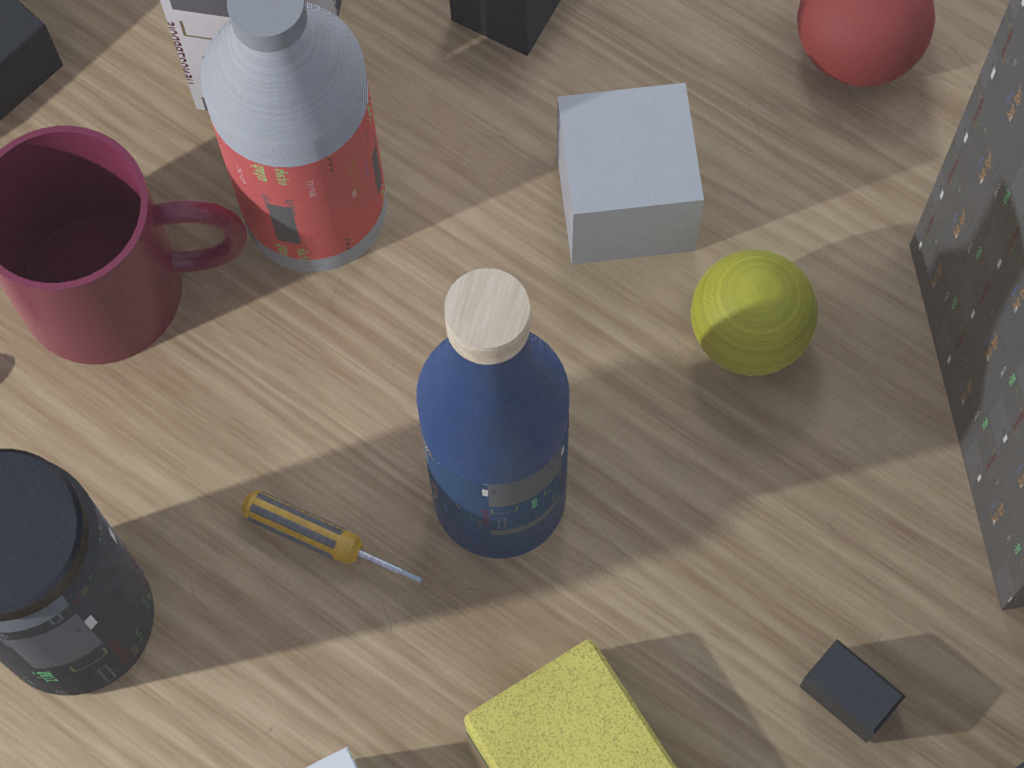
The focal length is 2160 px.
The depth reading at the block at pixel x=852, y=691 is 0.916 m.
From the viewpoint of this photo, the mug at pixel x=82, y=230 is 1.013 m away.
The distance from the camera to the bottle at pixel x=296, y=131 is 0.877 m.
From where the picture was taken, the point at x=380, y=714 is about 0.940 m away.
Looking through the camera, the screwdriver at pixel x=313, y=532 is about 0.952 m away.
